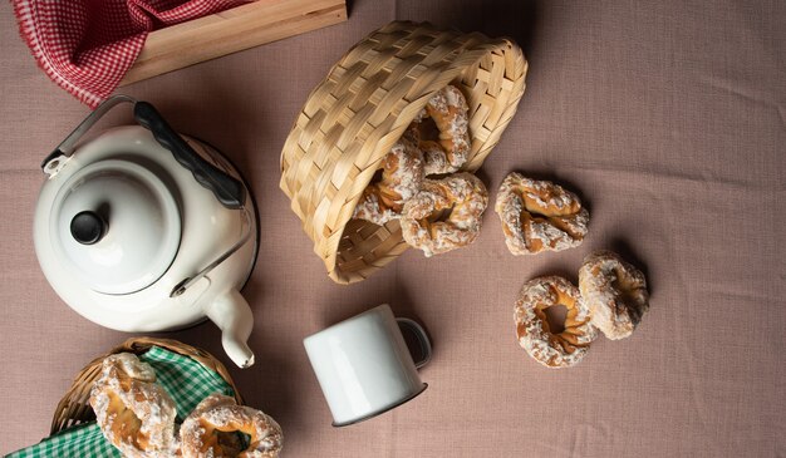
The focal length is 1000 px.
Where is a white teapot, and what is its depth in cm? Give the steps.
Pixel: (147, 231)
Endpoints: (62, 143), (253, 354)
Apparent span = √((253 - 62)² + (354 - 143)²) = 285 px
Physical span ≈ 21.4 cm
Depth = focal length × physical span / apparent span = 1000 × 21.4 / 285 = 75.1 cm
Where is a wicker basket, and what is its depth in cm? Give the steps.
Pixel: (378, 122)
Endpoints: (303, 227), (473, 34)
Apparent span = √((473 - 303)² + (227 - 34)²) = 257 px
Physical span ≈ 19.9 cm
Depth = focal length × physical span / apparent span = 1000 × 19.9 / 257 = 77.4 cm
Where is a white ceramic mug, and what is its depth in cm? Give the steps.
Pixel: (367, 364)
Endpoints: (323, 392), (423, 330)
Apparent span = √((423 - 323)² + (392 - 330)²) = 118 px
Physical span ≈ 9.7 cm
Depth = focal length × physical span / apparent span = 1000 × 9.7 / 118 = 82.2 cm
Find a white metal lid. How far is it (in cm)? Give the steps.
Pixel: (116, 226)
Endpoints: (86, 166), (145, 286)
Apparent span = √((145 - 86)² + (286 - 166)²) = 134 px
Physical span ≈ 9.7 cm
Depth = focal length × physical span / apparent span = 1000 × 9.7 / 134 = 72.4 cm
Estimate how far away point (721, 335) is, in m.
0.91
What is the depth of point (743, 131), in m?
0.91
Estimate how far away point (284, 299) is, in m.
0.89
